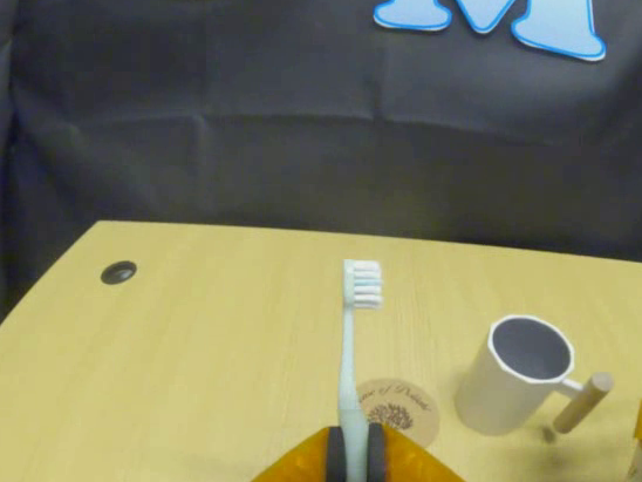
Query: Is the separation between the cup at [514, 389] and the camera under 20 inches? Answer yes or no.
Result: Yes.
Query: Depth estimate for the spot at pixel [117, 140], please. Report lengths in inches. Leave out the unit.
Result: 25
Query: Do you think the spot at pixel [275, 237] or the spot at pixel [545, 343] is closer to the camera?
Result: spot at pixel [545, 343]
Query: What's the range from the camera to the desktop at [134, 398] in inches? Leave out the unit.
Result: 13
